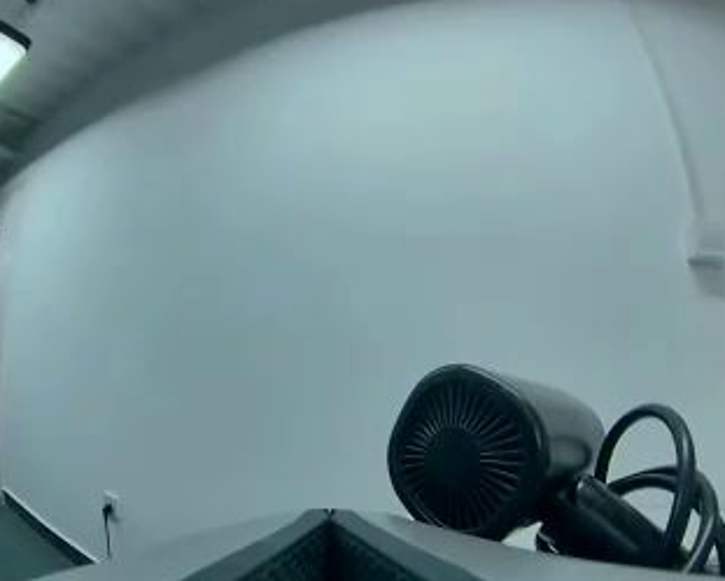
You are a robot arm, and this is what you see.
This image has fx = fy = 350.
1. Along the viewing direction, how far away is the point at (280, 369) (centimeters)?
91.6
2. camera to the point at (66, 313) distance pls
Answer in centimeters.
130.5
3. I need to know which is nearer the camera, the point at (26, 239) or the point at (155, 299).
point at (155, 299)
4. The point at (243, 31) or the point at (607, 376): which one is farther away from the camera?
point at (243, 31)
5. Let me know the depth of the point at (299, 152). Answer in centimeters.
105.7
